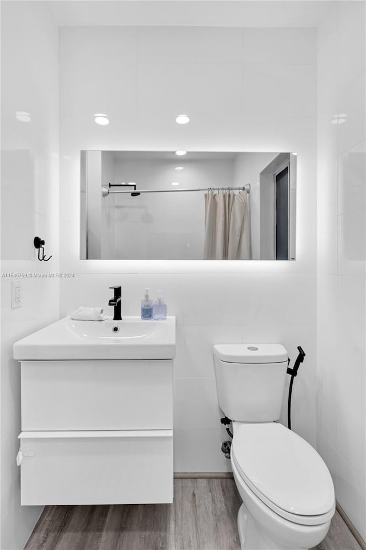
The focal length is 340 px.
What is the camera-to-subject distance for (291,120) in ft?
6.02

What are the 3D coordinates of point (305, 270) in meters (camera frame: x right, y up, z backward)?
(0.67, 0.02, -1.84)

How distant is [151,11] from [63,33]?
1.62 feet

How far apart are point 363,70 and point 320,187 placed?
559 millimetres

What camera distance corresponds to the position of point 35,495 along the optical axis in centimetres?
126

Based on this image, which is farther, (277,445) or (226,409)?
(226,409)

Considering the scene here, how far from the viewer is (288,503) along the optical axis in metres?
1.06

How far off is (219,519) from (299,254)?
1.35 meters

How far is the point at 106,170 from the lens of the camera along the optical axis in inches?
71.0

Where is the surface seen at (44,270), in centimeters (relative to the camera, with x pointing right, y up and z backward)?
(-67, 2, -163)

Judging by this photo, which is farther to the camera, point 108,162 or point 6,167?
point 108,162

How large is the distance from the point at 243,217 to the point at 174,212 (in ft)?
1.24

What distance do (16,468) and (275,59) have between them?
2308mm

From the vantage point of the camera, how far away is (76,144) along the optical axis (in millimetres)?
1817

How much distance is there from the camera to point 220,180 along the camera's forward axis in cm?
182

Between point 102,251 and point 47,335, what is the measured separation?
552 millimetres

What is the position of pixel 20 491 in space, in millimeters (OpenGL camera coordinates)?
(-633, -843, -1314)

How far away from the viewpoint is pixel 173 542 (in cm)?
142

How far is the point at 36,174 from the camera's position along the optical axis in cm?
155

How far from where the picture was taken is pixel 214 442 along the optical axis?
1.83m
